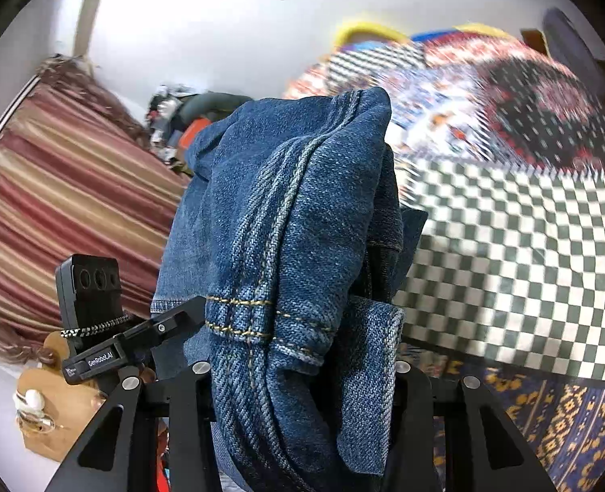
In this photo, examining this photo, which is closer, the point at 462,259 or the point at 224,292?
the point at 224,292

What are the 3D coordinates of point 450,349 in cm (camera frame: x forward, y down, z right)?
(16.8, 8.6, 12.5)

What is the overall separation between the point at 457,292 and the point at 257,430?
0.191 m

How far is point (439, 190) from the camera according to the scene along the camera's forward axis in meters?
0.219

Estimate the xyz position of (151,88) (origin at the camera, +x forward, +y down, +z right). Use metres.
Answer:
(1.376, -1.242, -1.174)

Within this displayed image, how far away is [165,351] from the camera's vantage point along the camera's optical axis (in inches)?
5.85

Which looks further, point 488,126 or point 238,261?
point 488,126

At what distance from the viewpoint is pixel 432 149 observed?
235 mm

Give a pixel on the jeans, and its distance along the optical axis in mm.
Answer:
[280, 205], 68 mm

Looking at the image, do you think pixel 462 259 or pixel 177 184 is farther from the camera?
pixel 177 184

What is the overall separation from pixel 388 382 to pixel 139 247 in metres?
1.805

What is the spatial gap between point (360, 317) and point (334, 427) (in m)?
0.040

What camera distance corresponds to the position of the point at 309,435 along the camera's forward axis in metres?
0.059

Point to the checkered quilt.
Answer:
(518, 245)

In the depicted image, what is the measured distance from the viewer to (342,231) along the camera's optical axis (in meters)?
0.069

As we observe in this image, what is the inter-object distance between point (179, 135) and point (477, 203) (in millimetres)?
1554

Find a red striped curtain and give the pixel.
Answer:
(56, 205)

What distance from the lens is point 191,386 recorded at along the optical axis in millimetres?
68

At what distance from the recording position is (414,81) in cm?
33.5

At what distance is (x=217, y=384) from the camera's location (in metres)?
0.064
